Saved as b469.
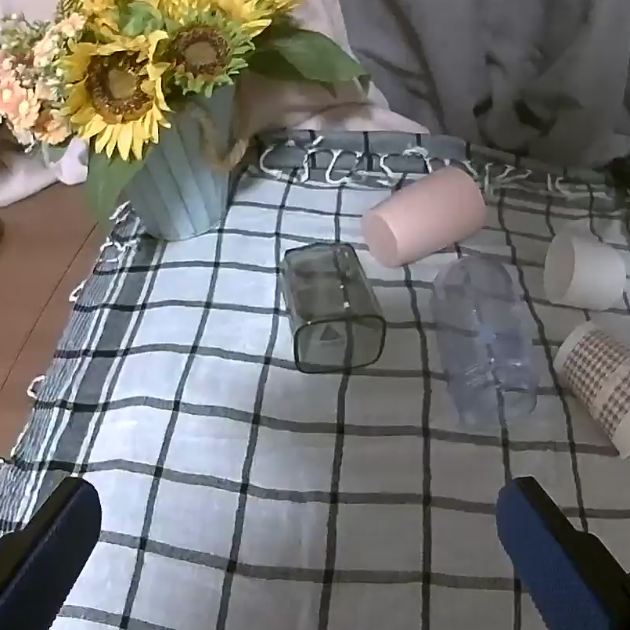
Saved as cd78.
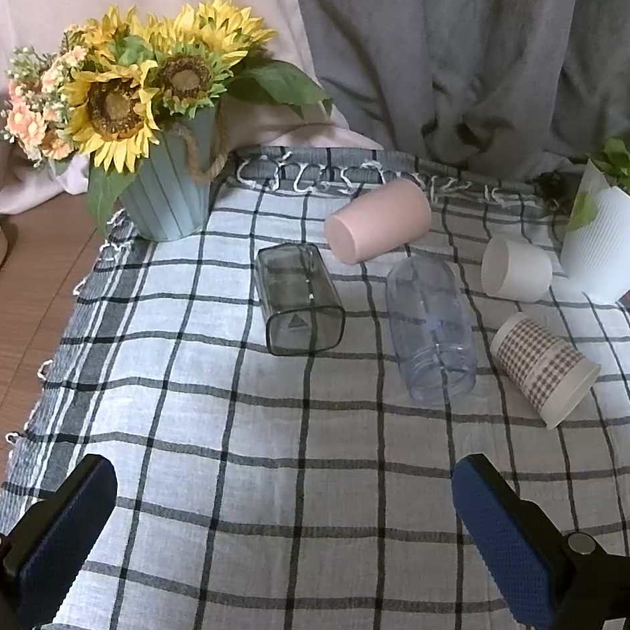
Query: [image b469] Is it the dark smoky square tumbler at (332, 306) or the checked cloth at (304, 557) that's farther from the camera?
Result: The dark smoky square tumbler.
